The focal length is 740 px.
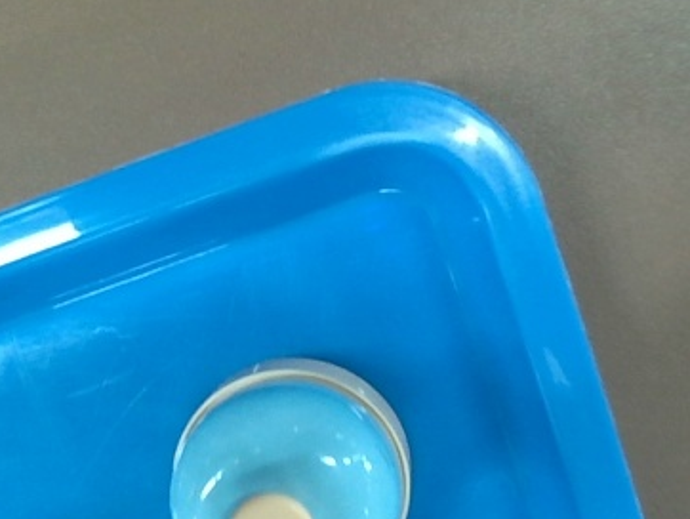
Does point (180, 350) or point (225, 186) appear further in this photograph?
point (180, 350)

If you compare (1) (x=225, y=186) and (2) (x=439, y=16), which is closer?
(1) (x=225, y=186)

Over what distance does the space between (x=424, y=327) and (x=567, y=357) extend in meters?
0.045

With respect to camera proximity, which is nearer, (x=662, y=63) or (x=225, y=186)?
(x=225, y=186)

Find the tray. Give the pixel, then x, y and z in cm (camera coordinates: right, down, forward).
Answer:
[542,281], at (4.5, 0.5, 16.5)

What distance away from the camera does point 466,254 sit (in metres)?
0.190

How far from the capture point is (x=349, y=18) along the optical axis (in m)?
0.199

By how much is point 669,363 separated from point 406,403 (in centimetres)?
7.4

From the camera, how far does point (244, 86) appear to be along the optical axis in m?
0.203

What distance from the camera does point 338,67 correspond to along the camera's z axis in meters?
0.200

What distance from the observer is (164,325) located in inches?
8.05

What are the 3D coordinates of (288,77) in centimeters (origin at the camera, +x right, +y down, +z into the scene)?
(-1.5, -4.8, 20.1)

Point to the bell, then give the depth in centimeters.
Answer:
[286, 481], 16.6 centimeters

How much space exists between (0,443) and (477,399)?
134 millimetres

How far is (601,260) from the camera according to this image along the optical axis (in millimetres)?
197

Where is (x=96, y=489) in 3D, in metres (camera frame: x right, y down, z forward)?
(-0.070, 0.065, 0.209)

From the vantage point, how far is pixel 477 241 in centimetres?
17.8

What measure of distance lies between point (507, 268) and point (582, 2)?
79 millimetres

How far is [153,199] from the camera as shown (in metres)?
0.171
